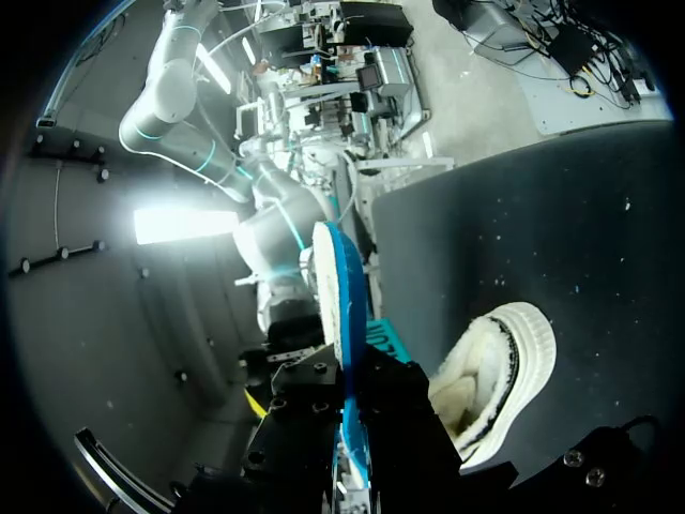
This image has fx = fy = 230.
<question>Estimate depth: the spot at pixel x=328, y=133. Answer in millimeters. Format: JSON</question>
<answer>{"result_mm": 3478}</answer>
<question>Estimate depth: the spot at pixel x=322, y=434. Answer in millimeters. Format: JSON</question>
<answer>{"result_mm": 61}</answer>
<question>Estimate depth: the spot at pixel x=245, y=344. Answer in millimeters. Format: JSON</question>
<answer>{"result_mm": 4697}</answer>
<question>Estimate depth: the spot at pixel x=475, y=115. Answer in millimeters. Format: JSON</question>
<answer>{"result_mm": 908}</answer>
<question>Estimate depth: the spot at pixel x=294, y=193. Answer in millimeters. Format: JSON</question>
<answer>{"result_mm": 370}</answer>
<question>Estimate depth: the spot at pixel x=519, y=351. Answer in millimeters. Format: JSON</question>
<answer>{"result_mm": 110}</answer>
